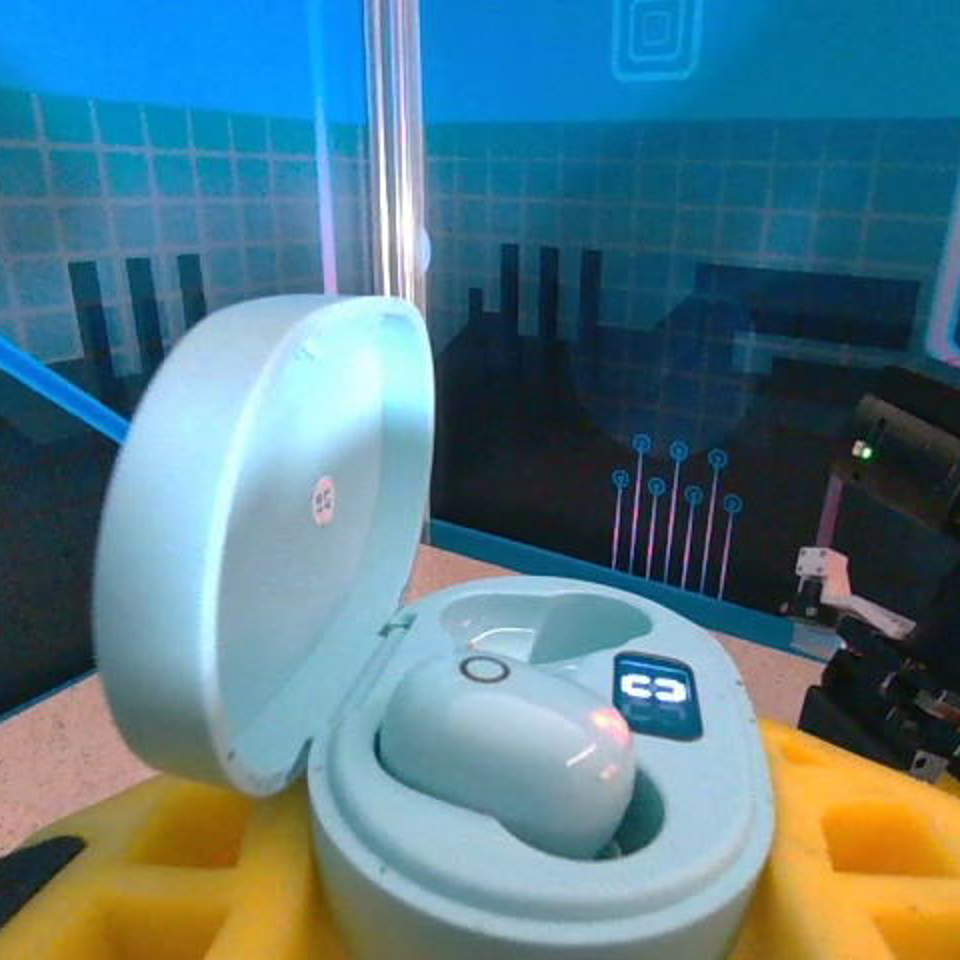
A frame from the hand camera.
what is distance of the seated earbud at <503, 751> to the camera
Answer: 5.5 centimetres.
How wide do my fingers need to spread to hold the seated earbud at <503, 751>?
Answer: 1.2 centimetres.
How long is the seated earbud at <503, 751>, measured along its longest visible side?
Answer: 1.9 centimetres.
